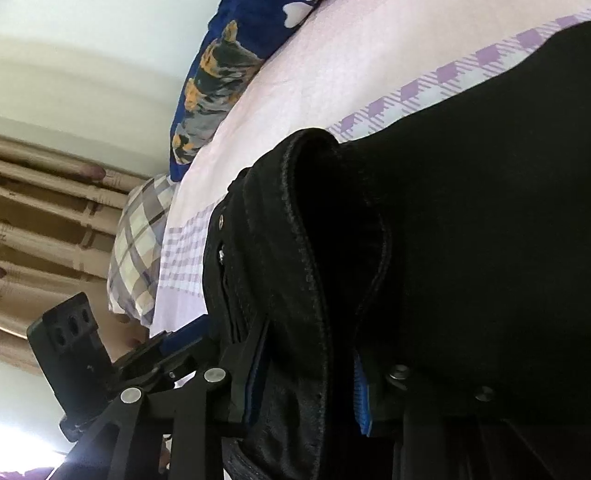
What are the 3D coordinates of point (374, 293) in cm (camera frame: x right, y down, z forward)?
(2.9, 2.0, 10.1)

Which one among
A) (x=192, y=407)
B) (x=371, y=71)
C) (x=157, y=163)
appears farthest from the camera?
(x=157, y=163)

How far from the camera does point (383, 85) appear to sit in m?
0.155

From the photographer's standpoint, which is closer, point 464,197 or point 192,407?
point 192,407

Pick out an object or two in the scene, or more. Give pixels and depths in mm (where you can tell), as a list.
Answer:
- plaid pillow (139, 247): 797 mm
- pants (311, 257)

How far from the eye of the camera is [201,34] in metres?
0.464

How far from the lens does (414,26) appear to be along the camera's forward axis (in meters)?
0.140

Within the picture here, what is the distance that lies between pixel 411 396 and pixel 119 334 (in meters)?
1.362

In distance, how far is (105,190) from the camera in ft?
3.501

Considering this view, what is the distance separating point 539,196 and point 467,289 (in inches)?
1.60

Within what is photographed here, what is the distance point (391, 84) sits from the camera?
14.9cm

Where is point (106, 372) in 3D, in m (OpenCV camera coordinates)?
(-0.180, 0.122, 0.204)

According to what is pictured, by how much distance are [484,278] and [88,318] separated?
30.4 cm

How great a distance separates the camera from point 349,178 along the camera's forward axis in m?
0.112

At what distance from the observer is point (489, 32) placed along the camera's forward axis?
92 millimetres

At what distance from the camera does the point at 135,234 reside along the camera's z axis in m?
0.827
